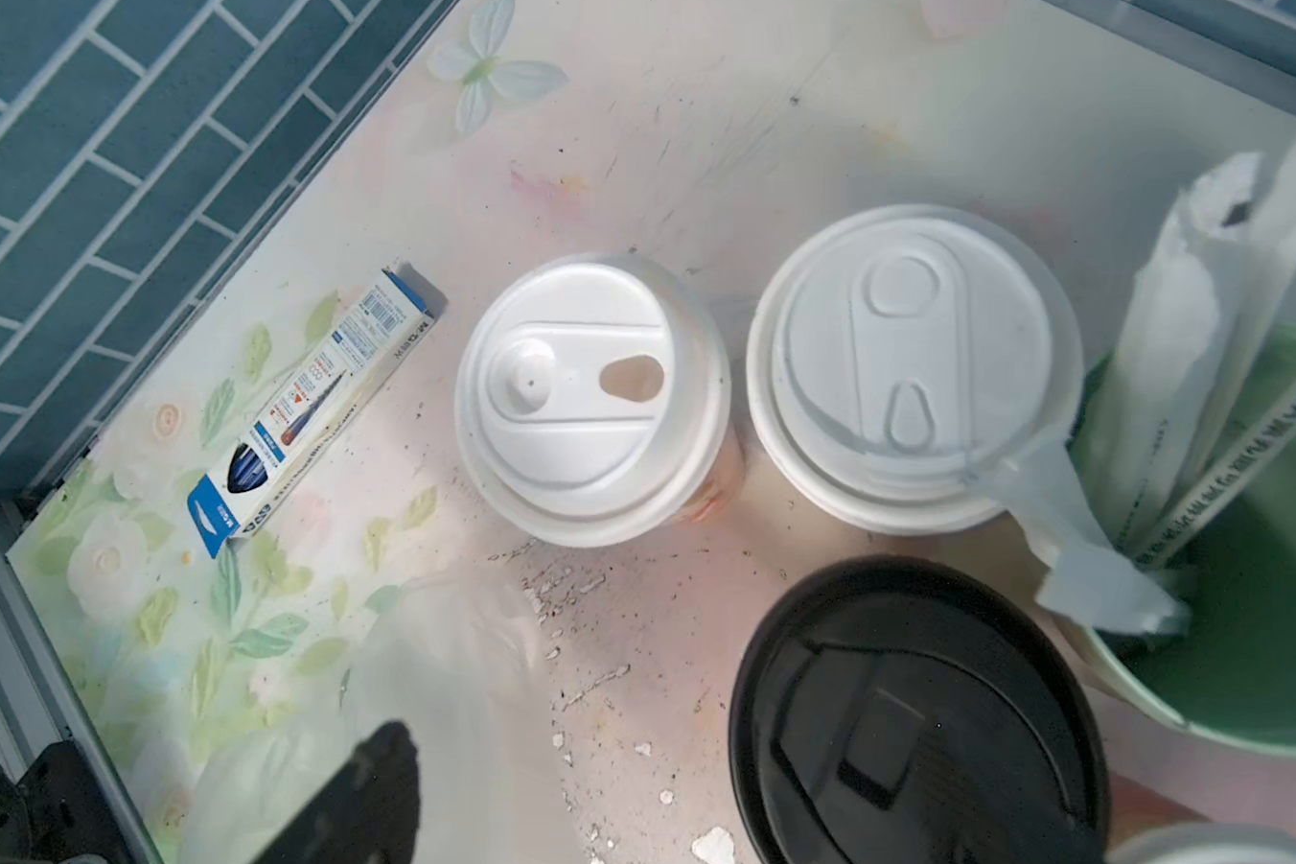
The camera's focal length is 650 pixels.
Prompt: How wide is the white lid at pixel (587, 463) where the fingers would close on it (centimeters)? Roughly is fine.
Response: Probably around 9 cm.

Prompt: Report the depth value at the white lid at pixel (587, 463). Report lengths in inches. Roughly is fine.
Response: It's roughly 8 in from the lens.

